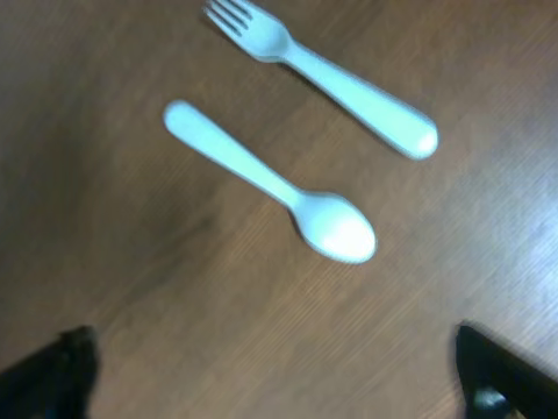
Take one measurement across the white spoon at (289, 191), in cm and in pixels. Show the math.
Physical size ≈ 15.8 cm
Edge pixels: (177, 100), (369, 256)
Size in the image = √((369 - 177)² + (256 - 100)²) = 247 px
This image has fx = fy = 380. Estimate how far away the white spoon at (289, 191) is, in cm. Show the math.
Distance = focal length × physical size / size in the image = 380 × 15.8 / 247 = 24.3 cm
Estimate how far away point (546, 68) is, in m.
0.21
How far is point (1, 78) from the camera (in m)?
0.28
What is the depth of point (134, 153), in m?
0.26
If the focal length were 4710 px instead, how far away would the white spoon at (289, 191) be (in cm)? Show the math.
Distance = focal length × physical size / size in the image = 4710 × 15.8 / 247 = 301.3 cm
